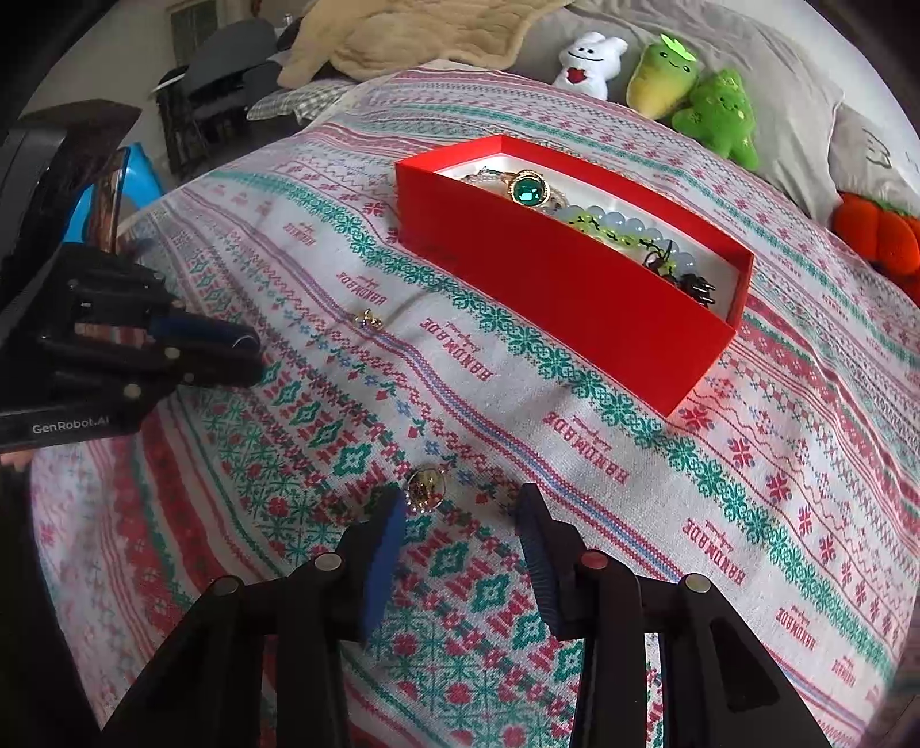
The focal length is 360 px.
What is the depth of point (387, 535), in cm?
8.8
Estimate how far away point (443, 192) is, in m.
0.146
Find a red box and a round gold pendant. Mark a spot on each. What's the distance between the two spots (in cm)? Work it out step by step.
Red box: at (551, 293), depth ≈ 14.3 cm
Round gold pendant: at (424, 489), depth ≈ 12.2 cm
Difference in the image plane ≈ 9.3 cm
Depth difference = 14.3 - 12.2 = 2.1 cm
Total distance = √(difference in the image plane² + depth difference²) = √(9.3² + 2.1²) = 9.5 cm
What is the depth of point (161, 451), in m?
0.110
